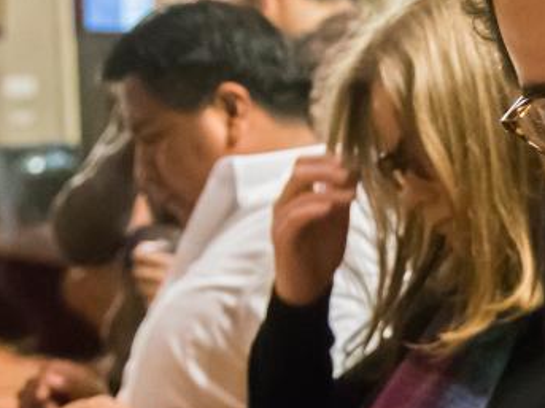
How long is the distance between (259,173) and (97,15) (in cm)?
1003

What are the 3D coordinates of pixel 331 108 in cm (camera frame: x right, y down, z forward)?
(7, -11, 185)

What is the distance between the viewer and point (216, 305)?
217 cm

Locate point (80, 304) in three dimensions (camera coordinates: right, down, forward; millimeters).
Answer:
(-453, 236, 3910)

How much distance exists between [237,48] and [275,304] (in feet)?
2.02

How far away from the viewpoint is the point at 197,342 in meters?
2.15

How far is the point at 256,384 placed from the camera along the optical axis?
1953 millimetres

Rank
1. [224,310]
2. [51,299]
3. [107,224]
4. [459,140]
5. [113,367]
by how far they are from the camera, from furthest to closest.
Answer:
[51,299] > [107,224] > [113,367] > [224,310] > [459,140]

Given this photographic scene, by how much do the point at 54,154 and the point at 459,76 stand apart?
10.1 meters

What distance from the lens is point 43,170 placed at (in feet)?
38.5

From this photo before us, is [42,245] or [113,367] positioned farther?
[42,245]

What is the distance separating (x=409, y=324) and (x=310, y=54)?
2.83 ft

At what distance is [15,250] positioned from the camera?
9.67m

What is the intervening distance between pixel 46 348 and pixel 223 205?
700 centimetres

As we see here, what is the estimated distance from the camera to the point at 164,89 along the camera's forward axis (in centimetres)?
240

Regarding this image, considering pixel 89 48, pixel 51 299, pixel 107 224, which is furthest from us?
pixel 89 48

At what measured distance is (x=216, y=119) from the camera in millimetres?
2428

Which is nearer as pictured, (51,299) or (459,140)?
(459,140)

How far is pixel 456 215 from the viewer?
5.73ft

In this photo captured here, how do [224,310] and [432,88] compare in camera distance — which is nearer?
[432,88]

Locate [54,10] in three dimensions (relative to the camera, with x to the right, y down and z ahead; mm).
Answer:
(-1630, -1452, 12440)

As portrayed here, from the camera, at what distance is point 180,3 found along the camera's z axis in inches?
98.6

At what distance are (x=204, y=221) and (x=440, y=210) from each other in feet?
1.91
